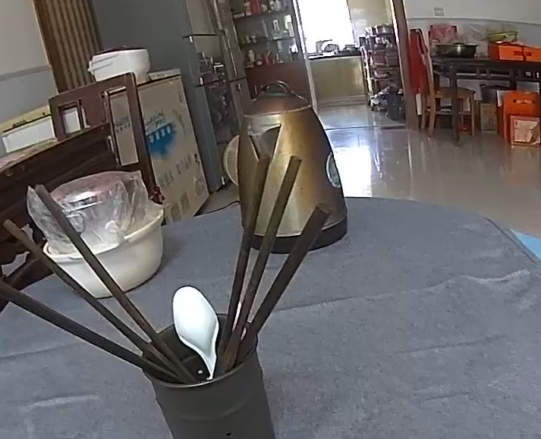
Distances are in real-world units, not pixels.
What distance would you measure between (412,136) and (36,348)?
3.89 meters

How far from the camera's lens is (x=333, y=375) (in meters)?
0.40

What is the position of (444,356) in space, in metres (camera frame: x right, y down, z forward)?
(0.164, 0.120, 0.400)

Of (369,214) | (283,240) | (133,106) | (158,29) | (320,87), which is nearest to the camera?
(283,240)

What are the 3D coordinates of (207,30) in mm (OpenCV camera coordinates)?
(-420, -1404, 3193)

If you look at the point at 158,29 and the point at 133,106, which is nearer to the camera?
the point at 133,106

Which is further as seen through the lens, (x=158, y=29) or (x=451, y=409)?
(x=158, y=29)

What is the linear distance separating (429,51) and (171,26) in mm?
2352

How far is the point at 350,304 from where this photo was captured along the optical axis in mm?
504

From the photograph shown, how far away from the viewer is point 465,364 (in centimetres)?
38.6

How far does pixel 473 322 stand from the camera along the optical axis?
442 mm

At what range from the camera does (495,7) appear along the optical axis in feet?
12.54

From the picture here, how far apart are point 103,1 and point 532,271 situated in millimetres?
3044

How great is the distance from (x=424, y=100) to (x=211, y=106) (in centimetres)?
215.2

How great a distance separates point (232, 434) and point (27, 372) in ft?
1.05

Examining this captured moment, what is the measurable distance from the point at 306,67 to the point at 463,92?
151.1cm

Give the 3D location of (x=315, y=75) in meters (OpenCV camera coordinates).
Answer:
(0.478, -1.550, 4.782)

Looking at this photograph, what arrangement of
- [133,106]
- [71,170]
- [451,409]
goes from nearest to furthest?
[451,409], [71,170], [133,106]

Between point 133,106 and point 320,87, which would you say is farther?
point 320,87

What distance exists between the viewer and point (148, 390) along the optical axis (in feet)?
1.35

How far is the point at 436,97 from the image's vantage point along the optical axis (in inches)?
159.45

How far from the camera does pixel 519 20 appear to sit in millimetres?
3807

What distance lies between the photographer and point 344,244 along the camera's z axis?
25.66 inches
